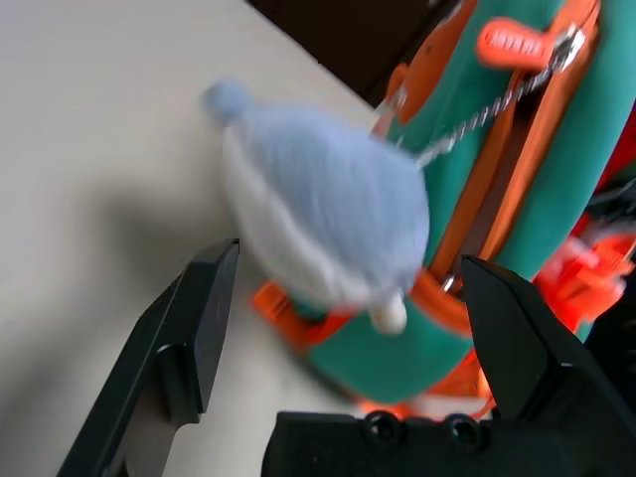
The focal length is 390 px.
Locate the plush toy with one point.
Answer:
(329, 198)

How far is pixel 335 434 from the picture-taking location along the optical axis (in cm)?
6.1

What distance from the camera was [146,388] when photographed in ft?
0.225

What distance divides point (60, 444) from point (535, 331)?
6.94 inches

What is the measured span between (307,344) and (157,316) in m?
0.166

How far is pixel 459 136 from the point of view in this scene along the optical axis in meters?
0.157

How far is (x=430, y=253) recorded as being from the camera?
0.175m

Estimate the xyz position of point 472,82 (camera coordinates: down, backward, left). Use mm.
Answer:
(-62, -154, -61)

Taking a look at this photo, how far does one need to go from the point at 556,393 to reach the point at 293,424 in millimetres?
56

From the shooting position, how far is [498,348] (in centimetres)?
10.0

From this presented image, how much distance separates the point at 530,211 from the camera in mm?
154

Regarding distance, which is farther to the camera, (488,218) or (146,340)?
(488,218)

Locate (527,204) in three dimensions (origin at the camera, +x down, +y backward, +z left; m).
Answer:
(-0.014, -0.154, -0.083)

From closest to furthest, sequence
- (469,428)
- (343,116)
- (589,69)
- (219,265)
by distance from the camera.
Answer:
(469,428), (219,265), (589,69), (343,116)

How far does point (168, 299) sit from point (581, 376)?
0.282 feet

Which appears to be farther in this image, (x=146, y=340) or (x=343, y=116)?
(x=343, y=116)

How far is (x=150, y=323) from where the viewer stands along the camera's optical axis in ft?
0.264

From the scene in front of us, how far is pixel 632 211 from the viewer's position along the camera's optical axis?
8.01 inches
